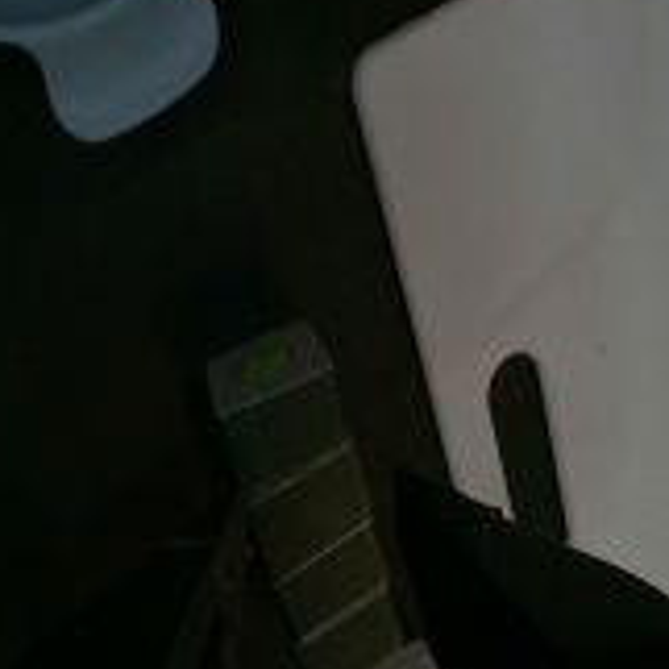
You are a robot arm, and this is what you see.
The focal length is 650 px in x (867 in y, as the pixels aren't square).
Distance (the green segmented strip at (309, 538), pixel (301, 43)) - 11 centimetres
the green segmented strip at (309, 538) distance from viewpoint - 20 centimetres
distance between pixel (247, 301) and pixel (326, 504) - 6 centimetres
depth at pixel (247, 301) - 21 centimetres
